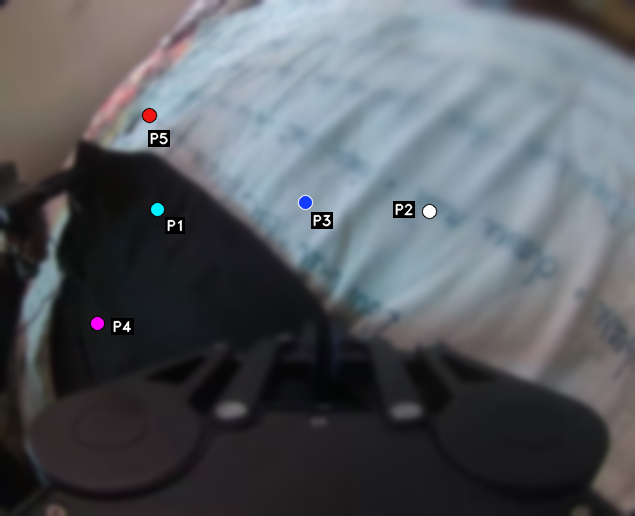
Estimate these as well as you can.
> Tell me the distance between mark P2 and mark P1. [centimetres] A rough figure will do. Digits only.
23
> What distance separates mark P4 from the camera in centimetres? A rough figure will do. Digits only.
23
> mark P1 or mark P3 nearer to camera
mark P3
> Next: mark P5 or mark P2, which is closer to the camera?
mark P2
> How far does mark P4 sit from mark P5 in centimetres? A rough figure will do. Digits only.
38
